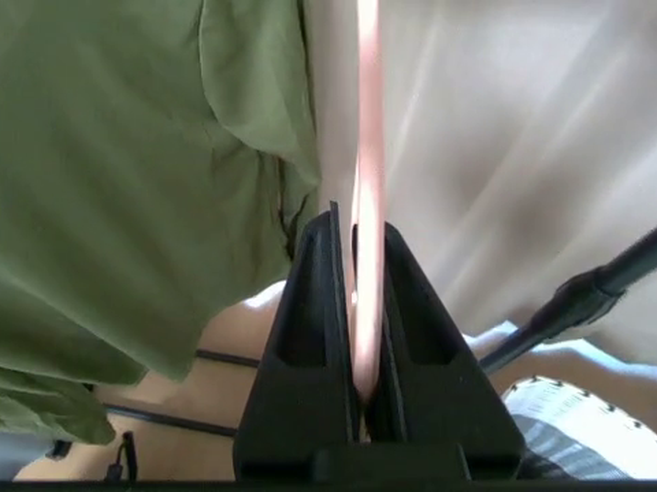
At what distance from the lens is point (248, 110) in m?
0.496

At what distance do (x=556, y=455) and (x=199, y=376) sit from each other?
2.507 ft

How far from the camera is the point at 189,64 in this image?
456 mm

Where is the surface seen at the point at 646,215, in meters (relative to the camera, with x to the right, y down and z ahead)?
(0.458, -0.045, 0.652)

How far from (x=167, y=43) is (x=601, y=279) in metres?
0.429

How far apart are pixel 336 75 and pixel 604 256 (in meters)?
0.565

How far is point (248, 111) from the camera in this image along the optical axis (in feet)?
1.632

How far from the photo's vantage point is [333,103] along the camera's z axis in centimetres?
53.5

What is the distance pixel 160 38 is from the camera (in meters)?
0.426

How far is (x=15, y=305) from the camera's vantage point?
0.432m

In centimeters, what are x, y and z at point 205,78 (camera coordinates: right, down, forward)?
(-12.6, -17.1, 45.0)

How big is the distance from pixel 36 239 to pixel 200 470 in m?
0.746

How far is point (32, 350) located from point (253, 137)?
1.107 feet

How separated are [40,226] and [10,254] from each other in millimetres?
35

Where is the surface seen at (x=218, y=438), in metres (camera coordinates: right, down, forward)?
(-0.247, 0.429, 0.986)

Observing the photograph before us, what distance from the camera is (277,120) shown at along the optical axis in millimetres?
510

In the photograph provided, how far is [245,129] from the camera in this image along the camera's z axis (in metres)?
0.509

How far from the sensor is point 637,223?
67.1cm
